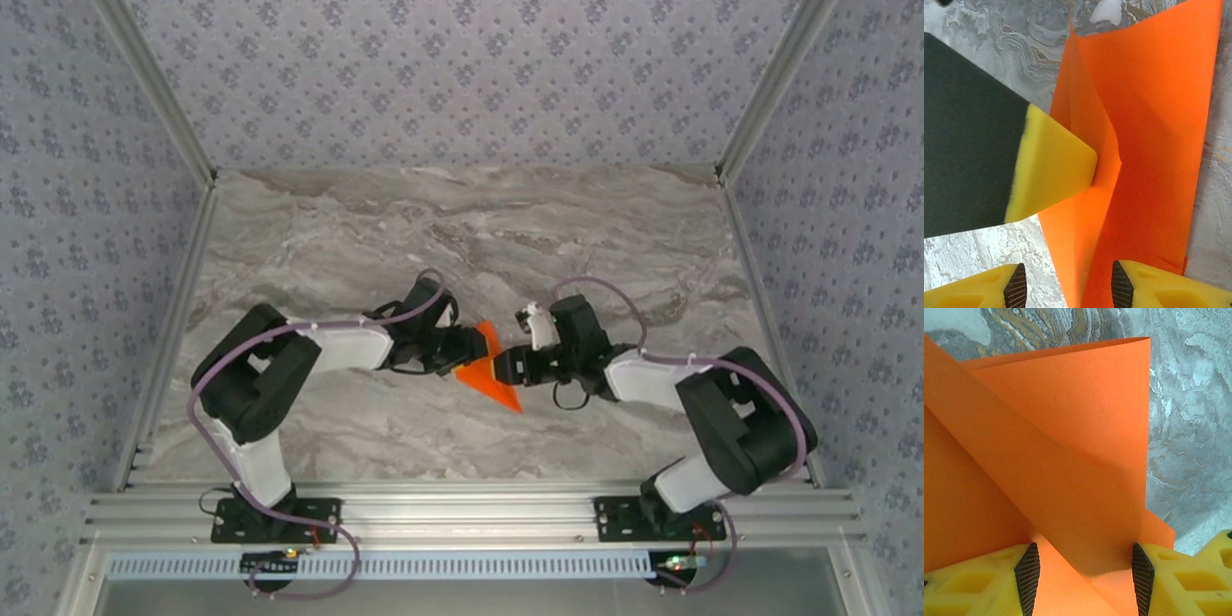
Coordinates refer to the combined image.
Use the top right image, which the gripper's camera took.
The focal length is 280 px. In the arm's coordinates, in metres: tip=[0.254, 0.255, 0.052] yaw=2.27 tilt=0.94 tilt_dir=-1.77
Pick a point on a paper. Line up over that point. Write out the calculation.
Paper: pixel (1150, 128)
Where the gripper would land: (1125, 265)
Error right in the image ≈ 0.019 m
Error up in the image ≈ 0.058 m
Image right, in the arm's axes = (cos(yaw), sin(yaw)) = (cos(2.27), sin(2.27)) = (-0.644, 0.765)
Image up, in the arm's axes = (-sin(yaw), cos(yaw)) = (-0.765, -0.644)
Move = error right * image right + error up * image up = 0.019 * (-0.644, 0.765) + 0.058 * (-0.765, -0.644) = (-0.057, -0.023) m
Goal = tip + move = (0.254, 0.255) + (-0.057, -0.023) = (0.197, 0.232) m
Length of the move = sqrt((-0.057)^2 + (-0.023)^2) = 0.061 m
Already lined up (within 0.02 m)? 0.061 >= 0.02, so no
